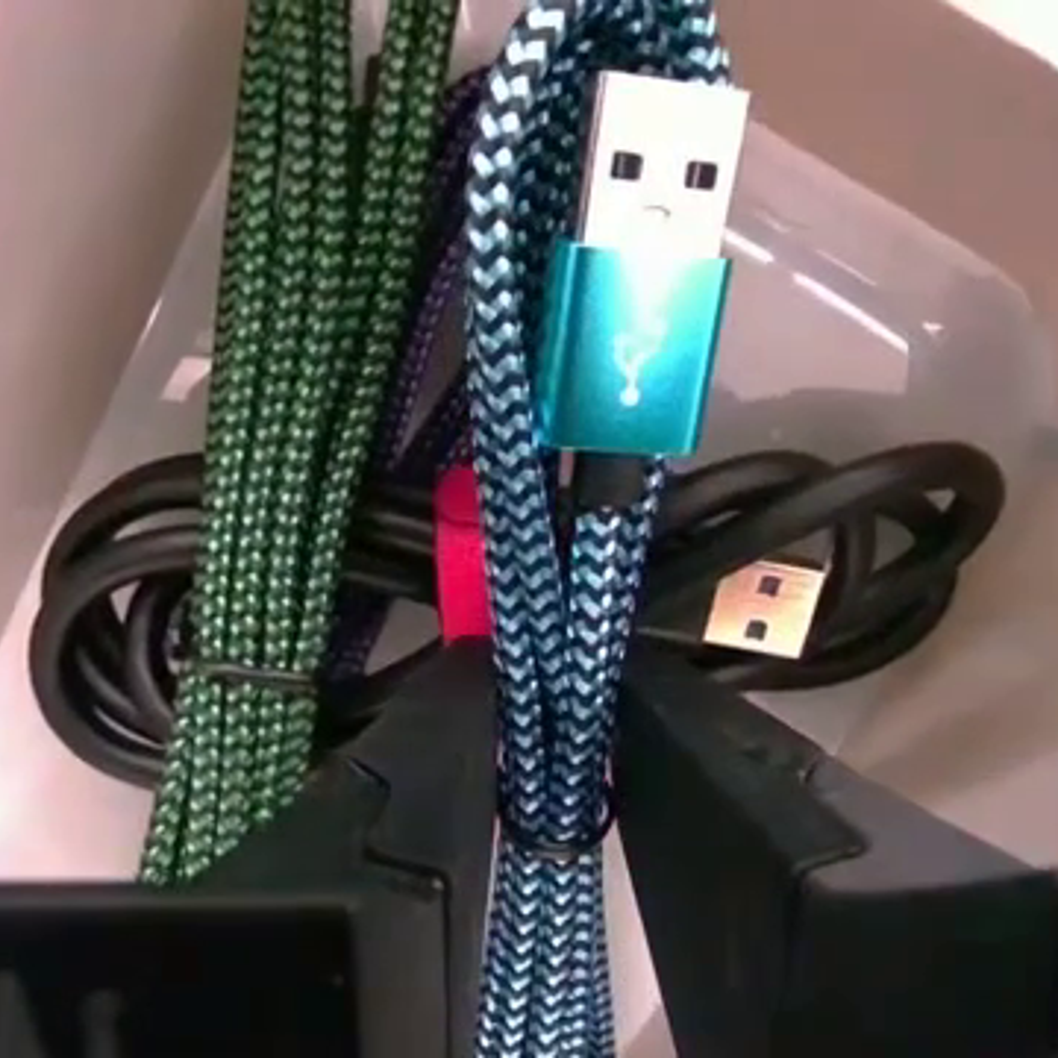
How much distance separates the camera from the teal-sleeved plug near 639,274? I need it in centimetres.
About 8.2 centimetres.
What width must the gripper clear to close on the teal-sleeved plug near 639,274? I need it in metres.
About 0.016 metres.
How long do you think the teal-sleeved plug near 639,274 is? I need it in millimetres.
About 32 millimetres.
